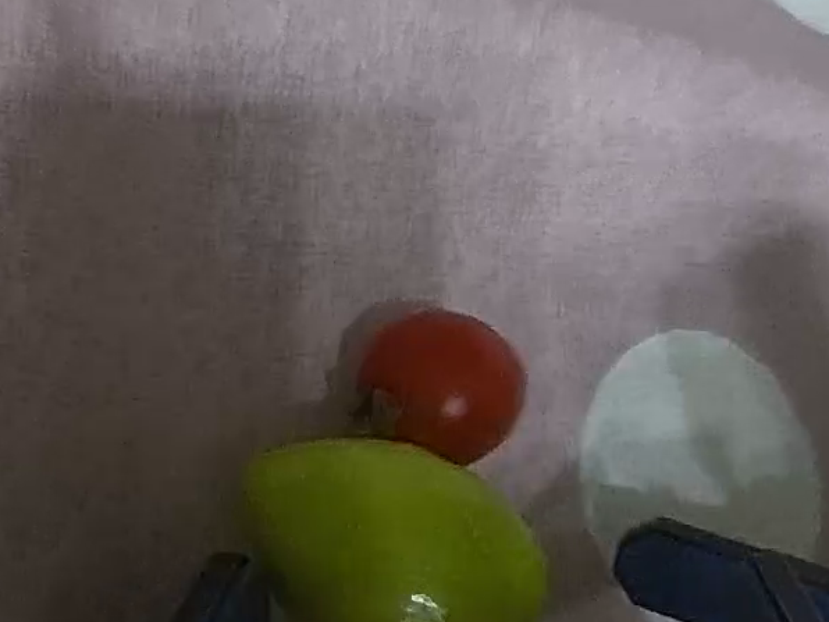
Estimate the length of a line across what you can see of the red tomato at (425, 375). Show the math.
Actual span ≈ 3.1 cm
Edge pixels: (354, 349), (522, 412)
Apparent span = √((522 - 354)² + (412 - 349)²) = 179 px
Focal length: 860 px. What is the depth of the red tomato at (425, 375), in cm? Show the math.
Depth = focal length × actual span / apparent span = 860 × 3.1 / 179 = 14.9 cm
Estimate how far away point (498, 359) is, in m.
0.148
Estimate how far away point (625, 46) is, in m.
0.183
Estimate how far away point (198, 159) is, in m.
0.143
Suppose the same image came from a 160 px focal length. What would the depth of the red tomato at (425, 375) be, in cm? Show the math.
Depth = focal length × actual span / apparent span = 160 × 3.1 / 179 = 2.8 cm
